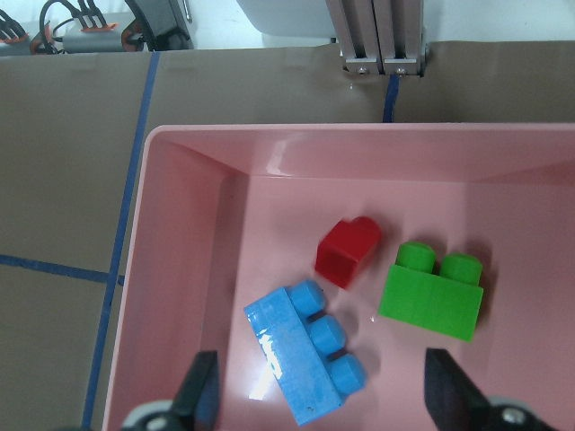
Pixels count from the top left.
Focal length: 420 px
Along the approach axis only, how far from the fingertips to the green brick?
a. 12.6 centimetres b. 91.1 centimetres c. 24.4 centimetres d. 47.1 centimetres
a
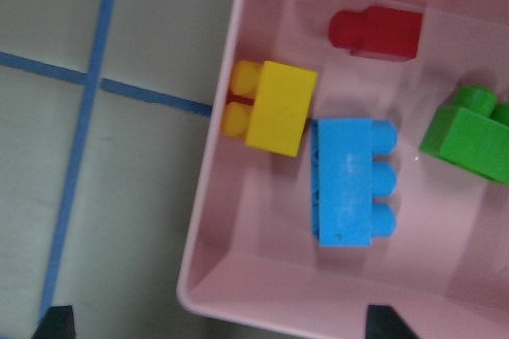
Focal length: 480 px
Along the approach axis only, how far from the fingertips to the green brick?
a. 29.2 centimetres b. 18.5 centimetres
b
